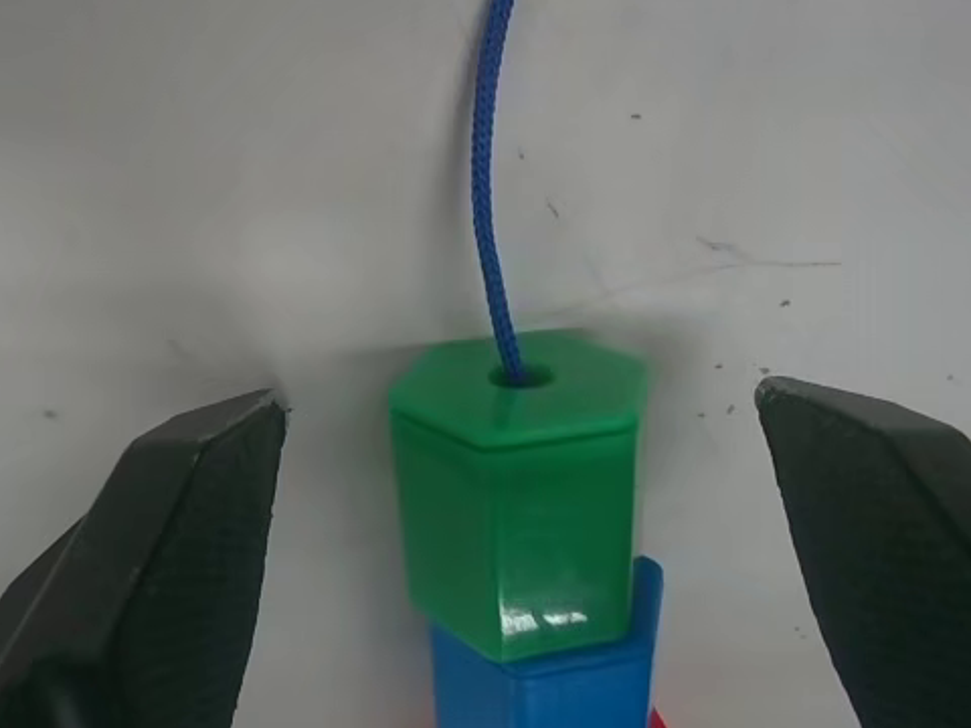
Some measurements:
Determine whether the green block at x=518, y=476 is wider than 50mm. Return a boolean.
false
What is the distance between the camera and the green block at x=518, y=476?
8.6cm
